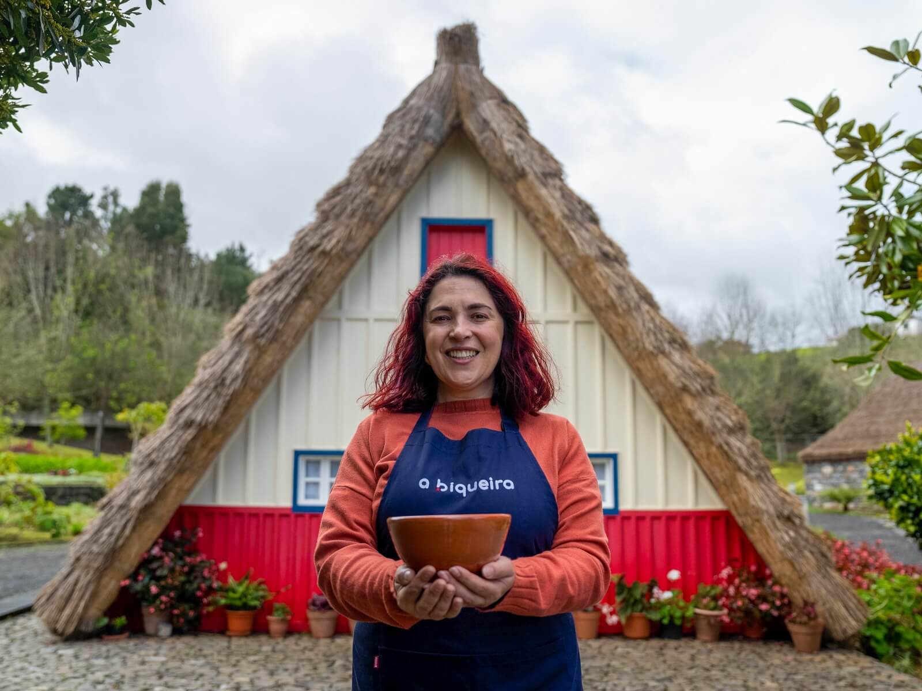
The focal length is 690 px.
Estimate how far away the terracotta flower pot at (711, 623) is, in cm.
530.5
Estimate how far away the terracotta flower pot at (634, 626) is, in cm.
536.3
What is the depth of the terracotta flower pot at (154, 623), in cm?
524.6
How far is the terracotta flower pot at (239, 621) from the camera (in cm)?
527.3
